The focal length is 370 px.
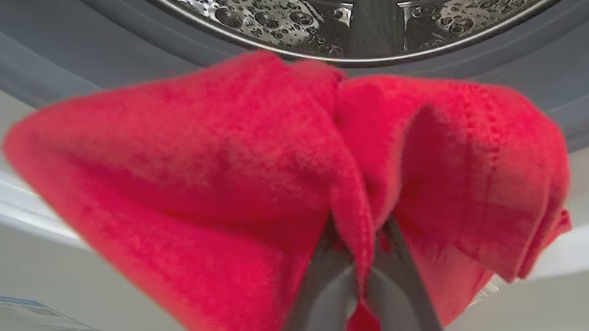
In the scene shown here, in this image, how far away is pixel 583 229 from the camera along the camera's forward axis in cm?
15.5

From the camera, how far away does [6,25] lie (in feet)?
0.475

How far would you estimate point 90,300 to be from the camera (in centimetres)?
32.0

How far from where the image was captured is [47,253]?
0.794 ft

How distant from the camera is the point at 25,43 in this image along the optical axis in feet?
0.484

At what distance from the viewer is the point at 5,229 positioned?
0.218 meters

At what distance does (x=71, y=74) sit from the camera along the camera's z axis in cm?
15.4
